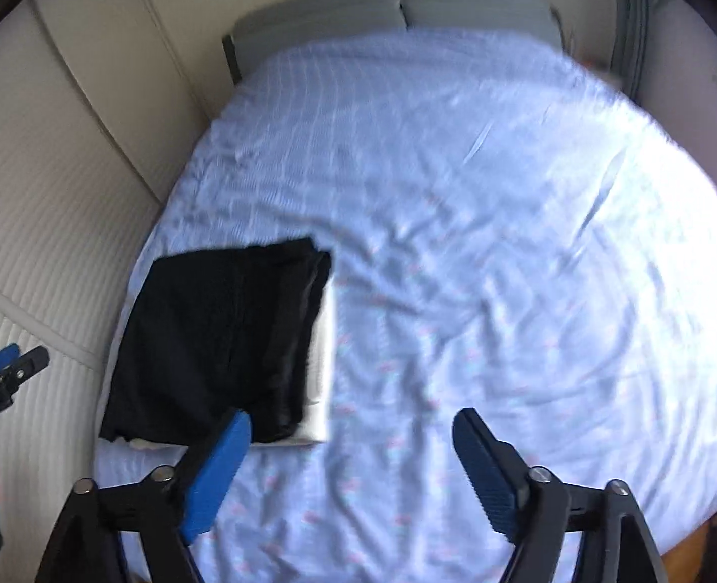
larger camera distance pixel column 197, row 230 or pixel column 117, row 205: Pixel column 117, row 205
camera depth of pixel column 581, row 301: 32.6 cm
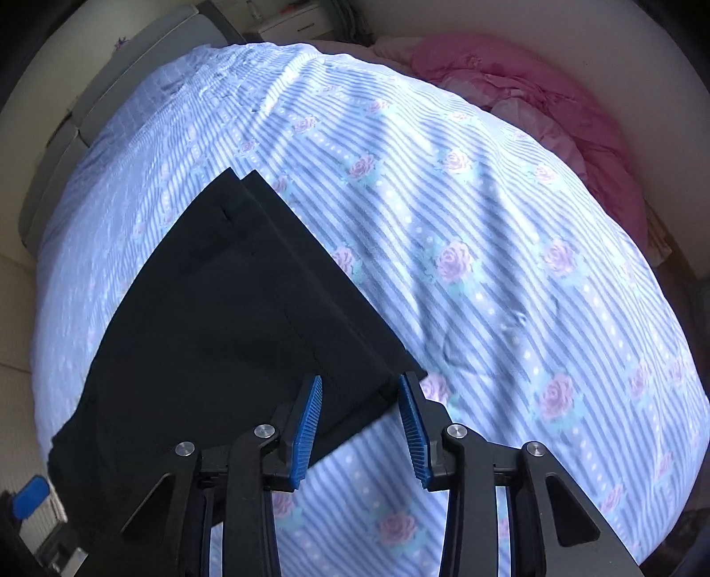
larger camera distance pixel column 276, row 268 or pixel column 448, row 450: Pixel column 276, row 268
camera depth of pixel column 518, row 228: 12.2 cm
